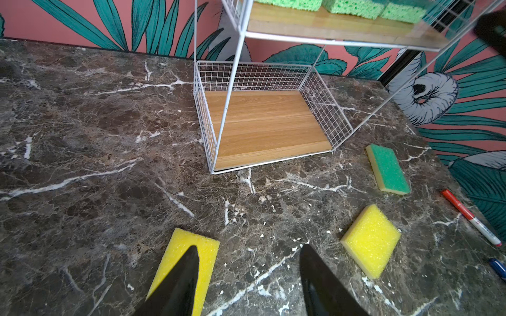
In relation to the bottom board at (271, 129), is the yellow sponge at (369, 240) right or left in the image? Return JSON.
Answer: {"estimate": "right"}
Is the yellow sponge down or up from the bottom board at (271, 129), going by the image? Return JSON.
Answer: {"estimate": "down"}
